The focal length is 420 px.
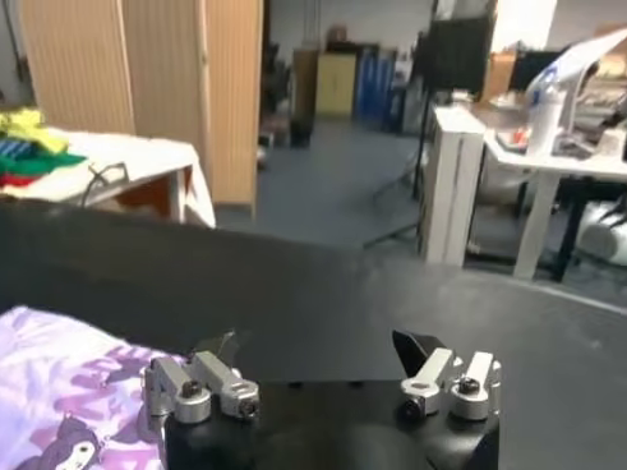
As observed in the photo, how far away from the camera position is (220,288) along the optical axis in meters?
0.457

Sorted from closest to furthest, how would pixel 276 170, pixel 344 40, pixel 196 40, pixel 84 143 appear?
pixel 84 143 < pixel 196 40 < pixel 276 170 < pixel 344 40

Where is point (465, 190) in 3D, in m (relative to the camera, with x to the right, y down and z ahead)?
(0.443, -0.128, 1.251)

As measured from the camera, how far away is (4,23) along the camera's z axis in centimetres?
309.5

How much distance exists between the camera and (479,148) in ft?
3.906

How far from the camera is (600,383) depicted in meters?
0.354

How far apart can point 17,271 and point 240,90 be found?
2139mm

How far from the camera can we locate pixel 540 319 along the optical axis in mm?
423

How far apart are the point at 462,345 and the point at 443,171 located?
0.933 m

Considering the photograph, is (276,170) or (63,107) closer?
(63,107)

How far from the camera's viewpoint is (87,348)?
14.40 inches

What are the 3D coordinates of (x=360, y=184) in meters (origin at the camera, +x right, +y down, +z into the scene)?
(0.317, -0.342, 2.887)

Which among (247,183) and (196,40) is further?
(247,183)

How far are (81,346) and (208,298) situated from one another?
128mm

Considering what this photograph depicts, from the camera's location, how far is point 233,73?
2.336 meters

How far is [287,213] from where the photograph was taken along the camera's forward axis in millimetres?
2467

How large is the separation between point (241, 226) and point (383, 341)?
78.54 inches

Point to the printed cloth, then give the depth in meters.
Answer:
(26, 397), 0.315 meters
